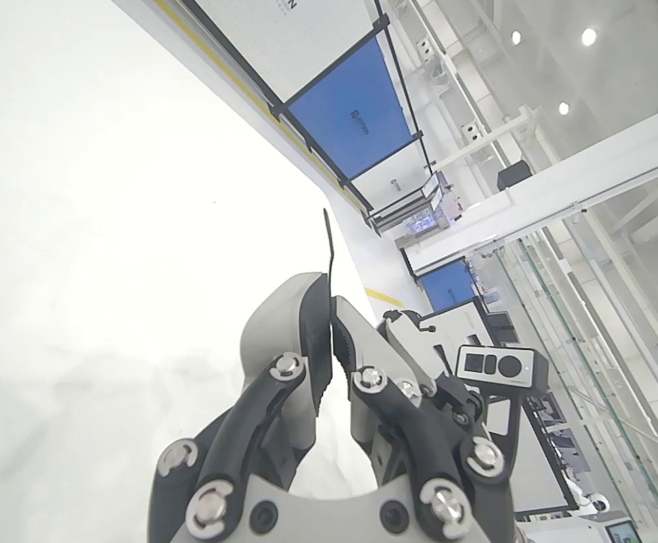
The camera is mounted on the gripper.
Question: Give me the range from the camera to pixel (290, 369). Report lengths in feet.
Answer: about 0.3 feet

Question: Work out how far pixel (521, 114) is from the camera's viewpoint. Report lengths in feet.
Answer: about 13.9 feet

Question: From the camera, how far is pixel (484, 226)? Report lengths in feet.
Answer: about 12.5 feet

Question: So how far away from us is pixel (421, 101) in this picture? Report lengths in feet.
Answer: about 15.4 feet

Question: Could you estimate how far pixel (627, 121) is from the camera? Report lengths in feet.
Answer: about 10.2 feet

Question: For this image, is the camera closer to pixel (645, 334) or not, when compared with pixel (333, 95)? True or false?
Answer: false

